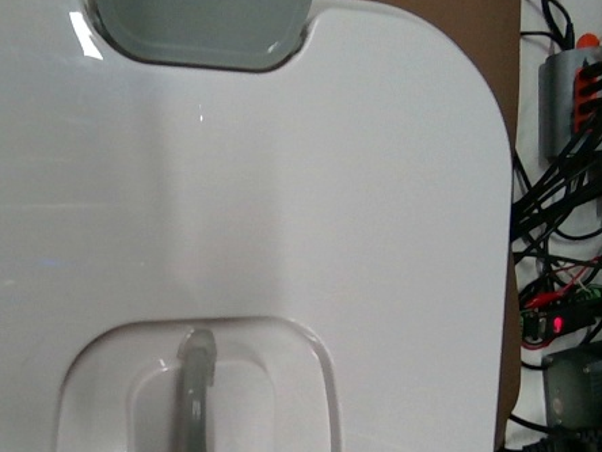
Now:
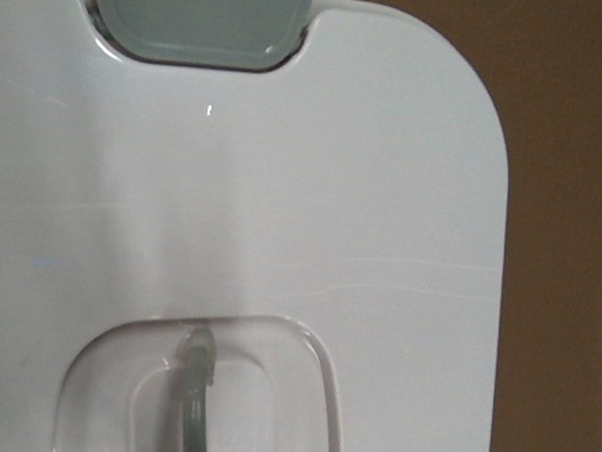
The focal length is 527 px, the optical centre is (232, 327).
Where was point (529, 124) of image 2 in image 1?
hidden
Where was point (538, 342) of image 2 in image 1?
out of view
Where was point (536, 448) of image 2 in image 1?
out of view
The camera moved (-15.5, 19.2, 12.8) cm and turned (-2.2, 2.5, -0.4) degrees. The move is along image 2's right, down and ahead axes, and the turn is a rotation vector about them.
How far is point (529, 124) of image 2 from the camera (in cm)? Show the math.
Match in image 1: hidden, so can't triangulate
Depth by eye ≈ 37.3 cm
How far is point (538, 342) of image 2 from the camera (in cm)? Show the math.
Match in image 1: out of view, so can't triangulate
Depth by eye ≈ 41.0 cm
